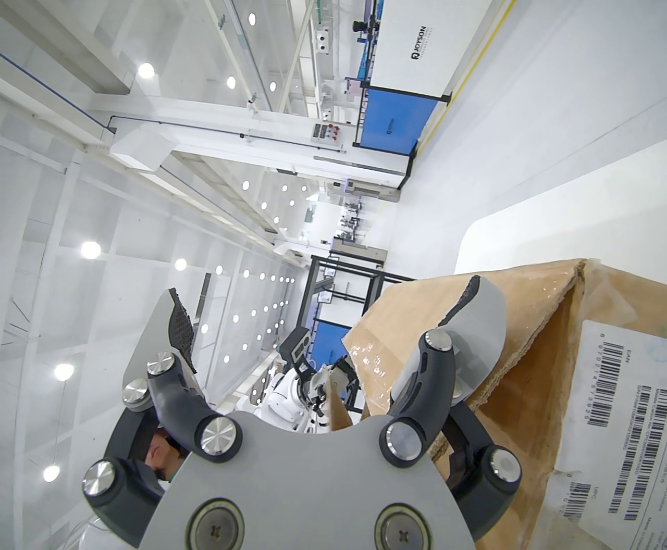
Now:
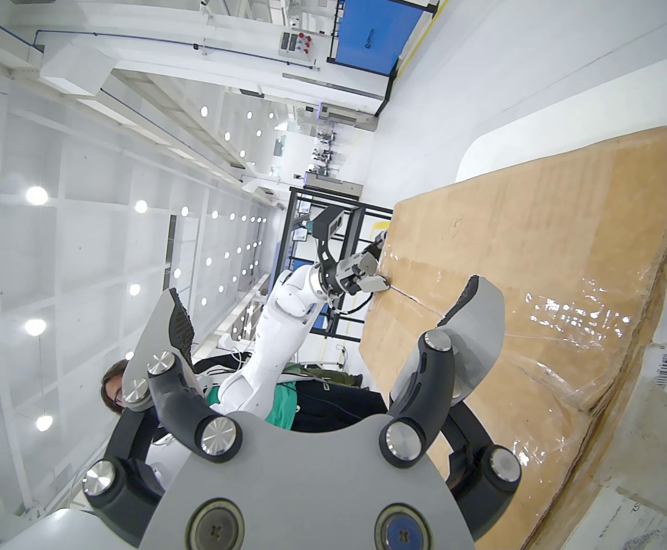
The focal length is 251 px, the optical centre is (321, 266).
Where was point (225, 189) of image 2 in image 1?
[258, 251]
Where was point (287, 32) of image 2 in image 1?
[318, 123]
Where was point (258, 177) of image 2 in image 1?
[289, 241]
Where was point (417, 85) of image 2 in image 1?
[435, 162]
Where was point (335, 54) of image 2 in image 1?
[359, 139]
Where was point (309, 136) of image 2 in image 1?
[337, 205]
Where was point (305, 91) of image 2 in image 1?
[333, 170]
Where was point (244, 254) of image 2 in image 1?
[270, 313]
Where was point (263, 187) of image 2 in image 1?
[293, 250]
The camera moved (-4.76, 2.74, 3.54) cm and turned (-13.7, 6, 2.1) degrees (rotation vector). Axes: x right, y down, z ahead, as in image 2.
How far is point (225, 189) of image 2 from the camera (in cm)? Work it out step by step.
In image 1: (258, 251)
Lens distortion: small
Corrected for the turn = (258, 251) rotated by (13.7, -6, -2.1) degrees = (224, 190)
Disparity in x = 224 − 225 = -1 px, too small to triangulate
Estimated depth ≈ 560.7 cm
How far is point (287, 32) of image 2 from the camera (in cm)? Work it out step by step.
In image 1: (318, 123)
Lens distortion: too large to triangulate
Estimated depth ≈ 317.8 cm
